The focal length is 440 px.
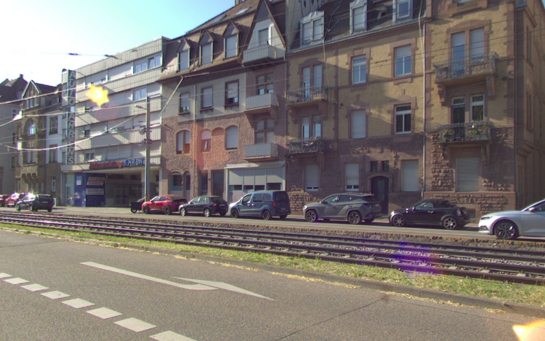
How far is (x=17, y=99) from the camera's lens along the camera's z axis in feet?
226

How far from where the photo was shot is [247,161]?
33463 mm

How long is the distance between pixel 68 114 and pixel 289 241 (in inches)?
1728

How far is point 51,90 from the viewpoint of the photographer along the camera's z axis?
59016 mm

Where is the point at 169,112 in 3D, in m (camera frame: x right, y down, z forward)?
(-9.65, -5.22, 40.70)

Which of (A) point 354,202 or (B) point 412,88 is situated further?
(B) point 412,88

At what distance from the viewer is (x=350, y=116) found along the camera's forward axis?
2920 centimetres

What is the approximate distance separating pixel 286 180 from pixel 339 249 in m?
20.6

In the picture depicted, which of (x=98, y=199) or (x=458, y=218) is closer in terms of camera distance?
(x=458, y=218)

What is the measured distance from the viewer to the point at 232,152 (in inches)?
1399

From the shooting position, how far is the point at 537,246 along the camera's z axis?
12413 millimetres

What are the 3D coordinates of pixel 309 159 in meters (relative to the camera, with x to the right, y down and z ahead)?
(2.57, -0.74, 30.84)

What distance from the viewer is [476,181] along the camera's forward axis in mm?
24268

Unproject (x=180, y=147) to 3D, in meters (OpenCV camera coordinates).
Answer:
(-8.45, -2.06, 39.80)

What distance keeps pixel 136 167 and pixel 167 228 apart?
1050 inches

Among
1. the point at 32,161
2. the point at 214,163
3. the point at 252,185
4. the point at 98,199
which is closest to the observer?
the point at 252,185

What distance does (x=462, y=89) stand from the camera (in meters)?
24.8

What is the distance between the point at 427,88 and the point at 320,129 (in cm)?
735

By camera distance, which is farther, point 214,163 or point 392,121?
point 214,163

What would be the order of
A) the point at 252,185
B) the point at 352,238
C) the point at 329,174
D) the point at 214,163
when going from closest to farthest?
the point at 352,238
the point at 329,174
the point at 252,185
the point at 214,163

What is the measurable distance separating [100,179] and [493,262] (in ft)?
160

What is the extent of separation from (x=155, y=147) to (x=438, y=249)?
33402mm

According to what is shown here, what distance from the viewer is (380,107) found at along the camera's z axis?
27910 millimetres
